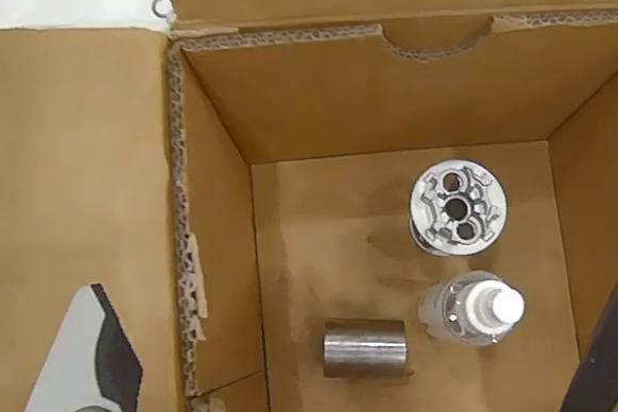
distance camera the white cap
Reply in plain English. Approximately 235 millimeters.
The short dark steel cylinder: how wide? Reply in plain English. The short dark steel cylinder: about 34 millimeters.
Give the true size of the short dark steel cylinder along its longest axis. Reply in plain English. Looks like 52 millimeters.
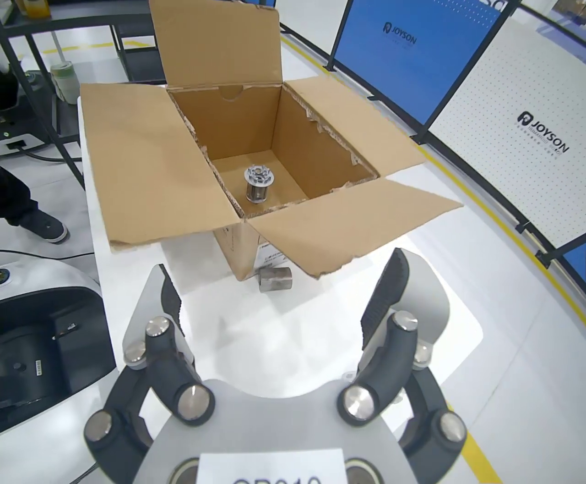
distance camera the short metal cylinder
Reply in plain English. Approximately 354 millimeters.
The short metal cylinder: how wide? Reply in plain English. The short metal cylinder: about 54 millimeters.
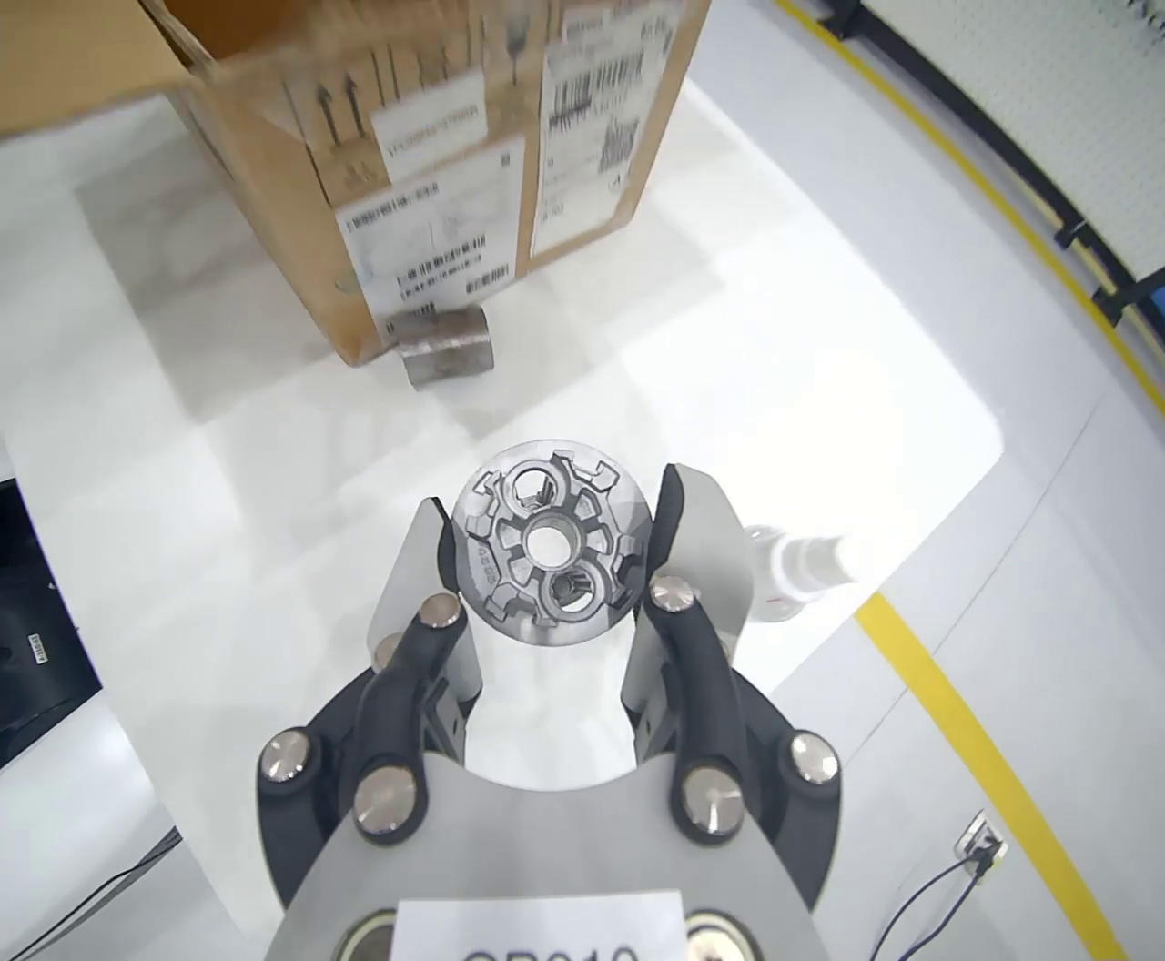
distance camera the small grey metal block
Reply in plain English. Approximately 246 millimeters.
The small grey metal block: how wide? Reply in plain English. The small grey metal block: about 51 millimeters.
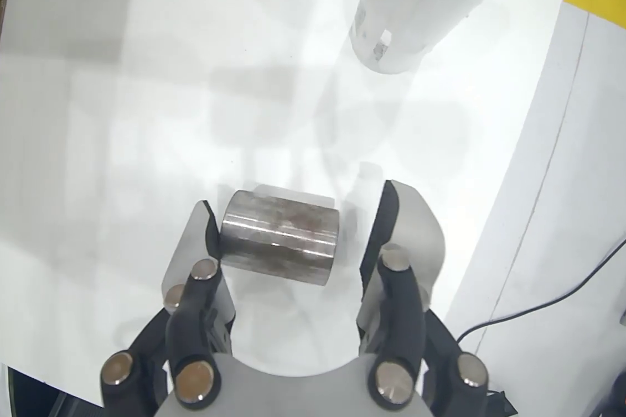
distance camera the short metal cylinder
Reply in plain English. Approximately 113 millimeters.
